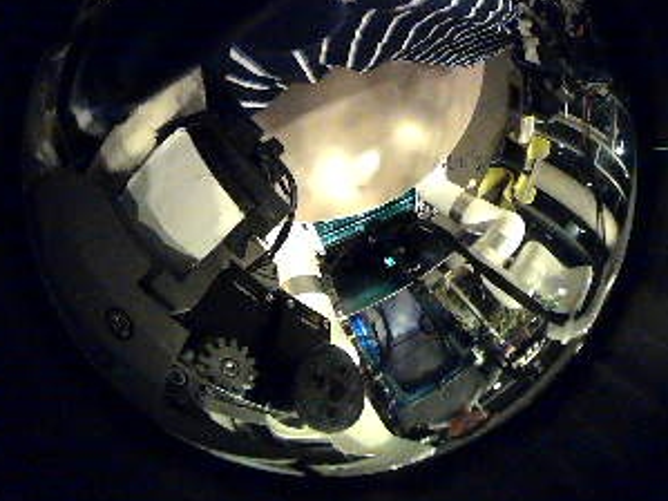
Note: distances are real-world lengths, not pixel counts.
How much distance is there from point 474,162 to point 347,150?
2310mm

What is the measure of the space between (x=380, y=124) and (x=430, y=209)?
40.7cm

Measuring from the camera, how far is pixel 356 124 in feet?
0.736

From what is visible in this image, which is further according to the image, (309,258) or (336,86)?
(309,258)

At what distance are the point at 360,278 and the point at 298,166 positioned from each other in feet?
1.220

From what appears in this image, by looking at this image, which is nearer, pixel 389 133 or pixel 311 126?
pixel 311 126

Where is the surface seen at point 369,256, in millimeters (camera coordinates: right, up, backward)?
(114, -21, -571)

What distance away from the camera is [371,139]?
255 mm

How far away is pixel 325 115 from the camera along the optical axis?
0.653 feet

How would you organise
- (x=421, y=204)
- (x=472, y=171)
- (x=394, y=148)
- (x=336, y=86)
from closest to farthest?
1. (x=336, y=86)
2. (x=394, y=148)
3. (x=421, y=204)
4. (x=472, y=171)

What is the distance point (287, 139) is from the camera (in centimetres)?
21.2

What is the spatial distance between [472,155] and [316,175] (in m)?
2.229

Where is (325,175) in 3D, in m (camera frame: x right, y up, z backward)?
(-0.016, 0.130, -0.280)

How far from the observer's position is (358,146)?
257 millimetres

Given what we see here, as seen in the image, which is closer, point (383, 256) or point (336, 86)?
point (336, 86)

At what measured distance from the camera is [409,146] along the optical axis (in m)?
0.290

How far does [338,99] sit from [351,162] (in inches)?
4.58

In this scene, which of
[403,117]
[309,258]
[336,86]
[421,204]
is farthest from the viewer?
[421,204]

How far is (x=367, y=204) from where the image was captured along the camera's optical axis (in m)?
0.366

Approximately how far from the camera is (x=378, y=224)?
1.728ft

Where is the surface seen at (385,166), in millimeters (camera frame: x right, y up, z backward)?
(108, 162, -308)

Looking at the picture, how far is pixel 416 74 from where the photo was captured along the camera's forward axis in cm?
17.5

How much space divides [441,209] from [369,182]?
26.1 cm
